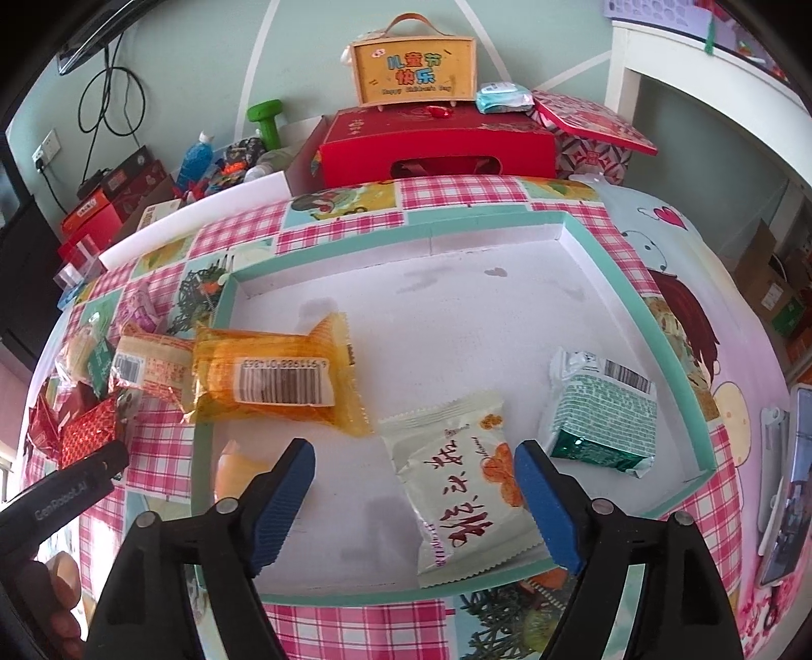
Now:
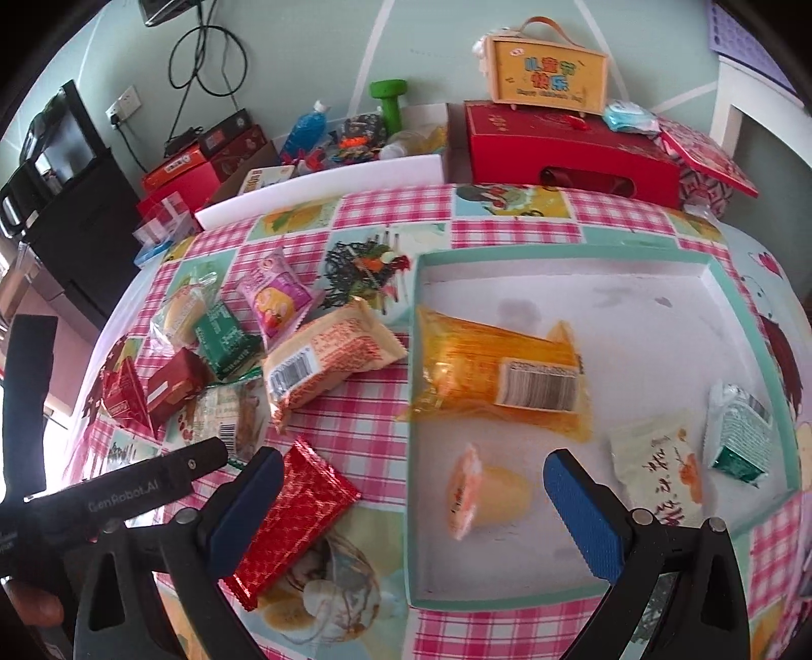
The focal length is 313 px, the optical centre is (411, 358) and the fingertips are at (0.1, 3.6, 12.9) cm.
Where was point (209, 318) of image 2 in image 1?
[95, 353]
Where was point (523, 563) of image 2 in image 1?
[311, 562]
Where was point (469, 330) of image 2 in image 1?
[219, 337]
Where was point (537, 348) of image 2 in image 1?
[270, 344]
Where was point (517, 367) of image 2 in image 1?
[249, 365]
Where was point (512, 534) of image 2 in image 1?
[300, 533]
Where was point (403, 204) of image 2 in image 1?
[244, 225]
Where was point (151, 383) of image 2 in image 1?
[60, 414]
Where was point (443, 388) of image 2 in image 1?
[197, 393]
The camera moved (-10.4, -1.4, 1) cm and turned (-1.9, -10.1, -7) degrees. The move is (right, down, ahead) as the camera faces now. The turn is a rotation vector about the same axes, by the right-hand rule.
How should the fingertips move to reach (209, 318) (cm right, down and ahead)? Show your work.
In image 1: (95, 353)
Lens distortion: too large to triangulate
Depth by eye ≈ 24.8 cm
Right of the camera ≈ -19.0 cm
Down from the camera ≈ -3.8 cm
Offset = (right, down, depth) - fingertips = (-19.0, -3.8, 24.8) - (0.1, 3.6, 12.9) = (-19.1, -7.4, 11.9) cm
Would the fingertips close on that exact spot? no
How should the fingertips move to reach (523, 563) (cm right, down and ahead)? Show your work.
In image 1: (311, 562)
Lens distortion: too large to triangulate
Depth by eye ≈ 13.8 cm
Right of the camera ≈ 6.2 cm
Down from the camera ≈ 11.4 cm
Offset = (right, down, depth) - fingertips = (6.2, 11.4, 13.8) - (0.1, 3.6, 12.9) = (6.1, 7.8, 0.9) cm
Would the fingertips close on that exact spot? no
